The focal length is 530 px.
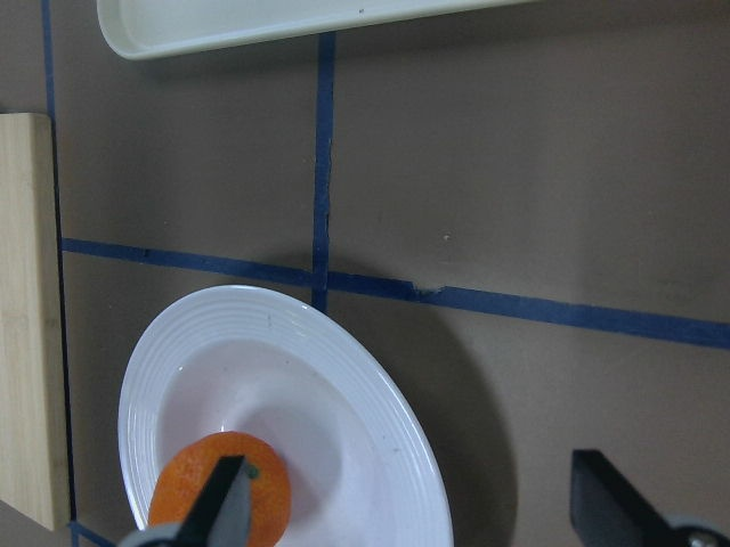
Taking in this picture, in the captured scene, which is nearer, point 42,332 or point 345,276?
point 345,276

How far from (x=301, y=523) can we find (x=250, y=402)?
0.07 meters

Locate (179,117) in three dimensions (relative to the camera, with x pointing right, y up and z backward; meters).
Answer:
(-0.114, 0.094, -0.321)

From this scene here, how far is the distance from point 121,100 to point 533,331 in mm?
294

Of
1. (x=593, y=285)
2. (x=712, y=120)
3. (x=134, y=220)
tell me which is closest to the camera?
(x=712, y=120)

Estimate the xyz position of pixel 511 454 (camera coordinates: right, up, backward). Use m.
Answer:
(0.066, -0.083, -0.243)

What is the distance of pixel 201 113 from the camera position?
0.31 m

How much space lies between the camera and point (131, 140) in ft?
1.13

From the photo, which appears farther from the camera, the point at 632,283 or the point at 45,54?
the point at 45,54

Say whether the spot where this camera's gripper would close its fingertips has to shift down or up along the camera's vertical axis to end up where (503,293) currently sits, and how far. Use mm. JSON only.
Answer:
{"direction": "up", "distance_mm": 49}

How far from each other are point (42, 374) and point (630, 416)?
0.41 m

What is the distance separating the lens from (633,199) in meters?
0.21

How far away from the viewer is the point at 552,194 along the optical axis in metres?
0.22

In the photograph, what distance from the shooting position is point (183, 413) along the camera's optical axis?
0.32 metres

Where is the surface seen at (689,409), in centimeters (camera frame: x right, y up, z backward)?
(12.5, -5.3, -20.5)

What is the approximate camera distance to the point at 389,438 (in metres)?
0.23

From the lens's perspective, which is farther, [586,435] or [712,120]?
[586,435]

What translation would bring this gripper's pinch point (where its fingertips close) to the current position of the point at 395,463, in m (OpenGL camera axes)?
(0.001, -0.027, -0.076)

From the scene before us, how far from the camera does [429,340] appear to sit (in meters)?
0.26

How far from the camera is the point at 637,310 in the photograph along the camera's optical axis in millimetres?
210

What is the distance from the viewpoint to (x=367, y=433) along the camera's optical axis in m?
0.26

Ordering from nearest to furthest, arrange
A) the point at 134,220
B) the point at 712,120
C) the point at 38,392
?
the point at 712,120 → the point at 134,220 → the point at 38,392

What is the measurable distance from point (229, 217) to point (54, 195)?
0.18 meters

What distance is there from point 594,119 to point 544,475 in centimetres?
15.4

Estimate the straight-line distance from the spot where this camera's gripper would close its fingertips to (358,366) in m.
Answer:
0.08

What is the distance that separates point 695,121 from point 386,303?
0.15 meters

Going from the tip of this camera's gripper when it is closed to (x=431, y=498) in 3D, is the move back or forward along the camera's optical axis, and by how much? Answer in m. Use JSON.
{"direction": "forward", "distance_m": 0.067}
